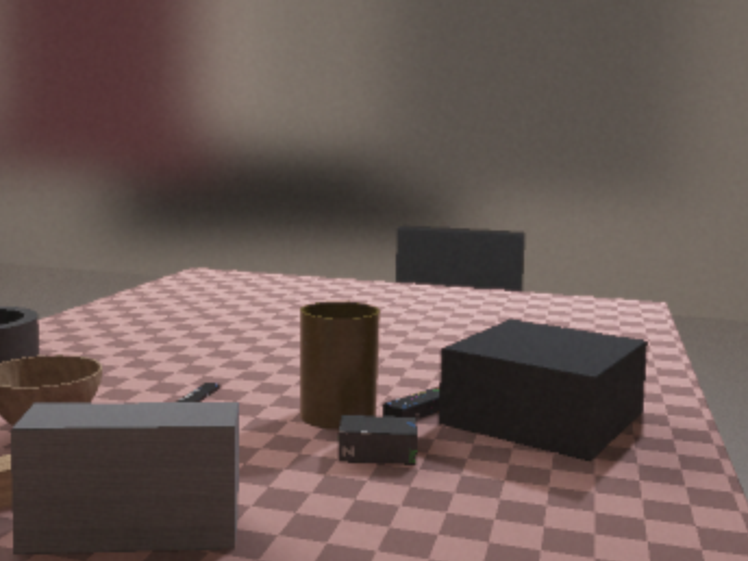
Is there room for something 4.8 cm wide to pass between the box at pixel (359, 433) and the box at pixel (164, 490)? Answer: Yes.
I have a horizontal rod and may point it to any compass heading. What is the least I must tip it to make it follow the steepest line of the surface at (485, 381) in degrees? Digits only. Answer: 90
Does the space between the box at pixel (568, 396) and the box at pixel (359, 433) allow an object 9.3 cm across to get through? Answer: No.
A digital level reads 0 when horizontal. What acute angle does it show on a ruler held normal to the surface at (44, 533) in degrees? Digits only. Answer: 0
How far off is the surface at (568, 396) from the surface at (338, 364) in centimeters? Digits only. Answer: 16.7
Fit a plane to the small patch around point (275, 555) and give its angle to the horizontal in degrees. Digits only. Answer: 0
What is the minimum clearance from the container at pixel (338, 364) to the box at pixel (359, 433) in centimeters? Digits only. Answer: 2.7
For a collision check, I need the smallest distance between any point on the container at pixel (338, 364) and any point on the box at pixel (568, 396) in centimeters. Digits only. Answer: 4.8
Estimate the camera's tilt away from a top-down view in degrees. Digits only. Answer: 79
